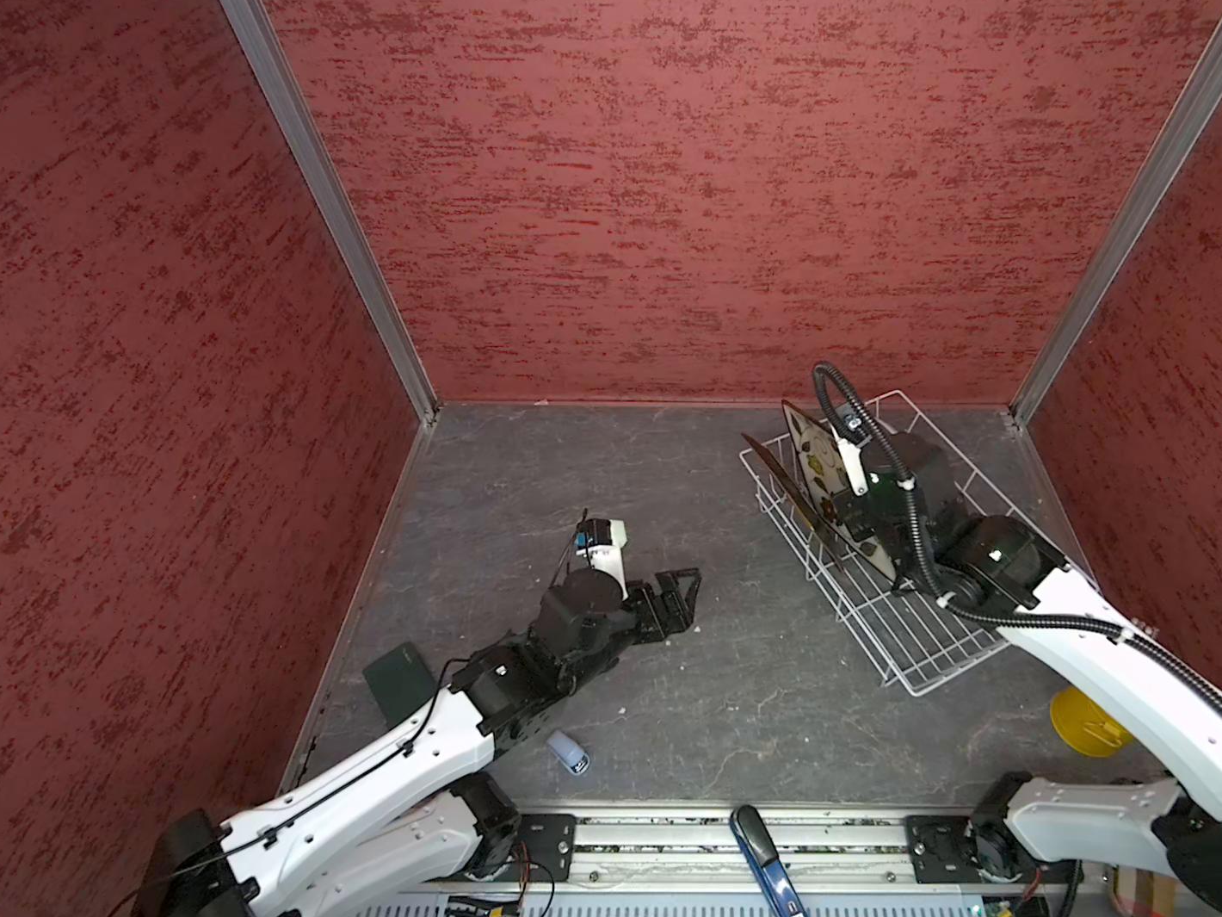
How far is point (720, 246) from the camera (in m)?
1.003
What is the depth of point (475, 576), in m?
0.989
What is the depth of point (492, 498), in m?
1.104
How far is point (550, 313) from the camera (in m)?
1.111
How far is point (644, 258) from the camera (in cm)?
102.1
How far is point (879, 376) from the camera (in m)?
1.251
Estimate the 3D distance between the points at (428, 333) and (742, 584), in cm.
73.5
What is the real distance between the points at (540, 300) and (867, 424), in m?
0.773
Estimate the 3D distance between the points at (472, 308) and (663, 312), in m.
0.340
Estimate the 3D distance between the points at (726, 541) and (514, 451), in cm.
44.8
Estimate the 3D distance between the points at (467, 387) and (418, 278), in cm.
25.9
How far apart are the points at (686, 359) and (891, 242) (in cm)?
41.3
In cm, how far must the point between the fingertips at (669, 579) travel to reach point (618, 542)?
10.8
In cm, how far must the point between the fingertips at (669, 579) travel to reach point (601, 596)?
20.5
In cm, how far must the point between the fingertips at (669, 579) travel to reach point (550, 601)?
23.7
